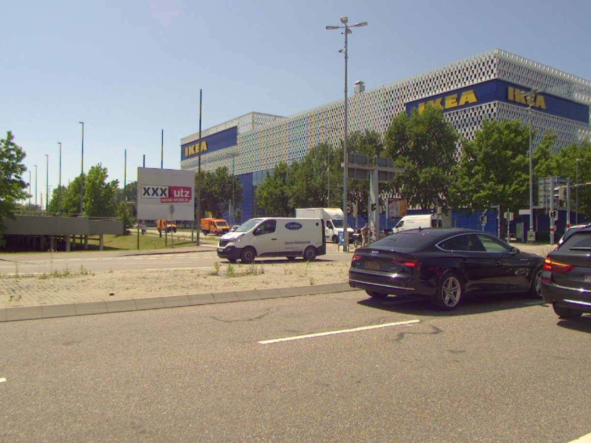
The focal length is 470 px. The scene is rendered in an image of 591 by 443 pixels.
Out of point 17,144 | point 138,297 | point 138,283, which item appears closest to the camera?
point 138,297

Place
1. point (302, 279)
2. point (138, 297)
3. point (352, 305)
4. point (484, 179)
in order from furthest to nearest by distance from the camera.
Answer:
point (484, 179) → point (302, 279) → point (352, 305) → point (138, 297)

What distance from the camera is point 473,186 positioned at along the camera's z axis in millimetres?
65420

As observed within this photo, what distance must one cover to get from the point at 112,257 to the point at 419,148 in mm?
59200

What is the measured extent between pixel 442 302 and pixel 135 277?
21.0ft

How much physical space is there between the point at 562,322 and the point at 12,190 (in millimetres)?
29601

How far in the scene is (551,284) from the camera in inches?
283

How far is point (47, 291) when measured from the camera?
7.86 m

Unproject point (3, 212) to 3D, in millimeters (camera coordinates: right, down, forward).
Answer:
(-19639, -581, 29731)

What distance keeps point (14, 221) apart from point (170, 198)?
1273 centimetres

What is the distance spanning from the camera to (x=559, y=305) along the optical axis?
770 centimetres

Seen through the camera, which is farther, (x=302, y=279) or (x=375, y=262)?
(x=302, y=279)

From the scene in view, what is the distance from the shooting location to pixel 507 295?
9.92 m

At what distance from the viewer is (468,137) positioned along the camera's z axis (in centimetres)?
6752

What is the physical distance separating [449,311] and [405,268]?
93cm

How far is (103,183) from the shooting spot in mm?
71652

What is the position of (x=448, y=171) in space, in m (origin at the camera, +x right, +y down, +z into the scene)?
(21.10, -6.71, 69.42)

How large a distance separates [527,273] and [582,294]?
713mm

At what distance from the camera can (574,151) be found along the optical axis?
214ft

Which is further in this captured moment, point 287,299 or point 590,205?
point 590,205

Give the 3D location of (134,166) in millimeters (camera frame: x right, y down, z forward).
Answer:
(-13381, -4409, 38082)

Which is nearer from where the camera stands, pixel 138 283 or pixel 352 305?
pixel 352 305

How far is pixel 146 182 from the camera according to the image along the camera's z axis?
126 feet
